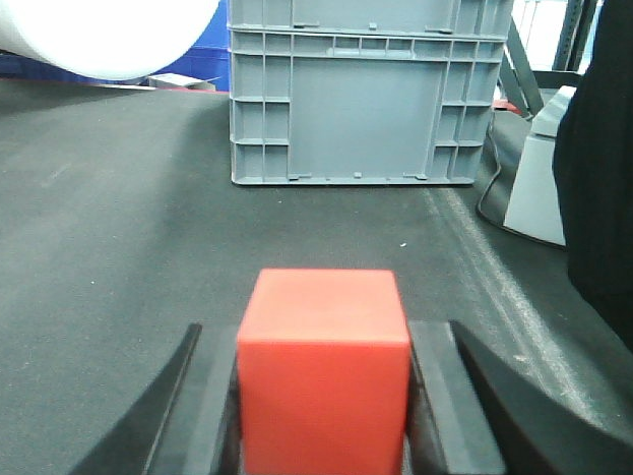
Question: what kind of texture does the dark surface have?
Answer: finely speckled

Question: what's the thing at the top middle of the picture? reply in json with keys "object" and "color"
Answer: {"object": "plastic crate", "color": "grey"}

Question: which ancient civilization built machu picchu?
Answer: the inca

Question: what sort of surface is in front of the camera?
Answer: a flat, dark grey surface

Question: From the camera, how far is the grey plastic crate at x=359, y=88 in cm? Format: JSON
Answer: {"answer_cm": 72.8}

